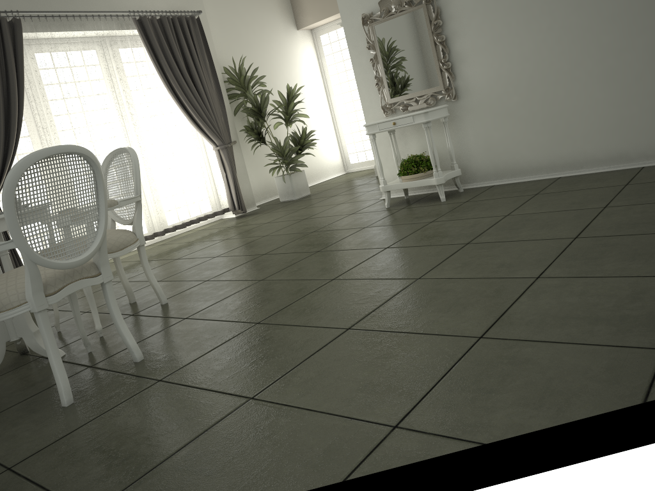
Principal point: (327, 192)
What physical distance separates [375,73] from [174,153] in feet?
8.99

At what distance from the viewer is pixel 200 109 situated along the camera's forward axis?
6863 millimetres

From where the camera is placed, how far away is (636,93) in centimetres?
423

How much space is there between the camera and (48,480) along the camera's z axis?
1782mm

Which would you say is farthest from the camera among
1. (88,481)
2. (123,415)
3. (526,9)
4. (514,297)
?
(526,9)

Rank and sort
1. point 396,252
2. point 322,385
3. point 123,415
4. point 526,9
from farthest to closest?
point 526,9 > point 396,252 > point 123,415 > point 322,385

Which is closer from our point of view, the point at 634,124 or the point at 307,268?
the point at 307,268

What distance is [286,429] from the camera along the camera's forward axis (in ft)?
5.69

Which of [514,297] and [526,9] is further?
[526,9]

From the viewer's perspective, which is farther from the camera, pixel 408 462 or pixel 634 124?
pixel 634 124

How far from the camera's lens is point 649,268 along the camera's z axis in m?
2.30

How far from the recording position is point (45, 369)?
9.58 feet

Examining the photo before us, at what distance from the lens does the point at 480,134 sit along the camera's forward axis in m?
5.07

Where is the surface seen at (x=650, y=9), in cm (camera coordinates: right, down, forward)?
(231, -131, 405)

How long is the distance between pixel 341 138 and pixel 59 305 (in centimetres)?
600

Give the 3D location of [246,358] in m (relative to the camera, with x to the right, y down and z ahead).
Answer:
(-0.34, 0.71, 2.39)

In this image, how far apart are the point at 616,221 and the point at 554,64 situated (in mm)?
1918

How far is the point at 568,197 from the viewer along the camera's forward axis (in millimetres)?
3881

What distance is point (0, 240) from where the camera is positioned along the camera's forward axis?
304 centimetres

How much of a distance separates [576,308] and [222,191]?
18.7 feet

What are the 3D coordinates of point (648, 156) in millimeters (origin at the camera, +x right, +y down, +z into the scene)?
(2437, -272, 4282)

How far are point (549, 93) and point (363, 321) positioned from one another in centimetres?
303

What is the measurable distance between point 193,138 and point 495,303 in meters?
5.35
